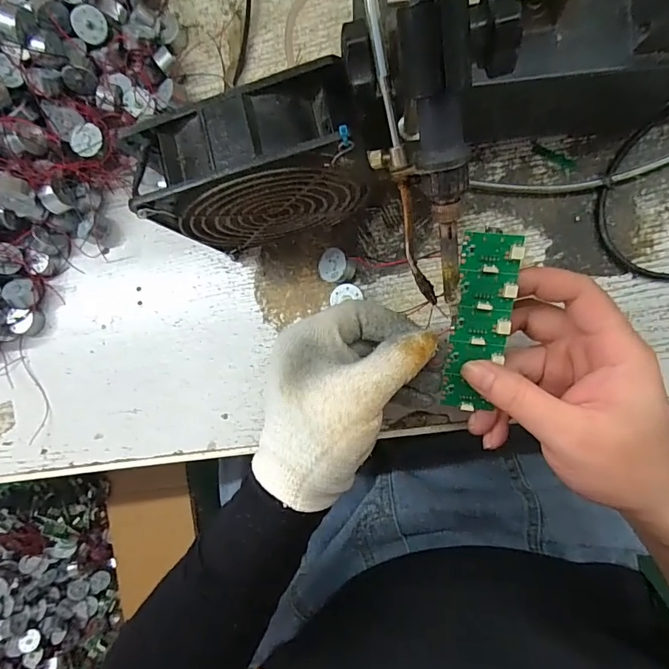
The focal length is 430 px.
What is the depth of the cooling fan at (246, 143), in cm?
26.1
